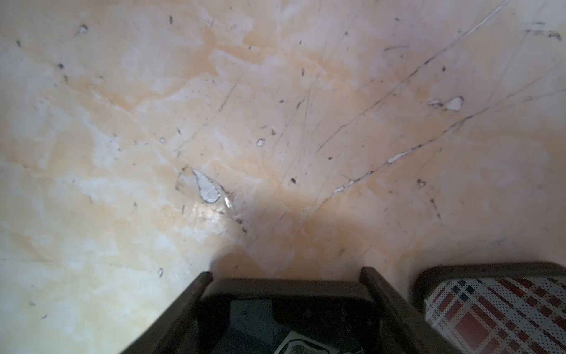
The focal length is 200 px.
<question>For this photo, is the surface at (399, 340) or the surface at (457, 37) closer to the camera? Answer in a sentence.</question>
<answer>Between the surface at (457, 37) and the surface at (399, 340), the nearer to the camera turns out to be the surface at (399, 340).</answer>
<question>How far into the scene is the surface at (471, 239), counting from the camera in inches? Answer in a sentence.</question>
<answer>The camera is separated from the surface at (471, 239) by 3.8 inches.</answer>
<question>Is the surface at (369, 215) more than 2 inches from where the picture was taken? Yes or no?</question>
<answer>Yes.</answer>
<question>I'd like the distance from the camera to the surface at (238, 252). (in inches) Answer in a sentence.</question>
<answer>The camera sees the surface at (238, 252) at a depth of 3.8 inches.</answer>
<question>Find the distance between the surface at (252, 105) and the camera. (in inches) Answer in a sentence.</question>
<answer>The depth of the surface at (252, 105) is 3.6 inches.</answer>
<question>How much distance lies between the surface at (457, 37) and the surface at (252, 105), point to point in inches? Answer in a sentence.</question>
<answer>Measured in 3D, the distance from the surface at (457, 37) to the surface at (252, 105) is 3.7 inches.</answer>
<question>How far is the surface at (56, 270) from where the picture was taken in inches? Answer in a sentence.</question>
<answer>The surface at (56, 270) is at a depth of 3.9 inches.</answer>
